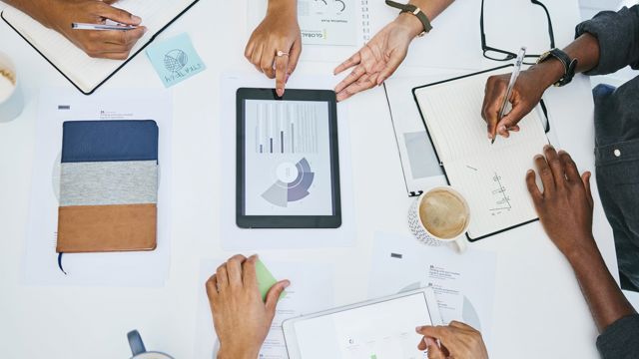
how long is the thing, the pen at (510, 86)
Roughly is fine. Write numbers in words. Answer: Fifteen centimetres.
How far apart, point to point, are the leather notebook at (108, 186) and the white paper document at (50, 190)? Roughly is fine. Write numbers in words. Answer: Nine centimetres.
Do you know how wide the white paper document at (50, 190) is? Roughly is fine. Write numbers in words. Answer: Twenty centimetres.
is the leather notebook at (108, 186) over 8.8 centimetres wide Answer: Yep.
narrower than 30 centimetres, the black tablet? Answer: Yep.
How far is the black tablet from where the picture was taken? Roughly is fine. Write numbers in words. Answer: Ninety-one centimetres.
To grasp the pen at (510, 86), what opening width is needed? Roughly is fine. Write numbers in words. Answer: One centimetre.
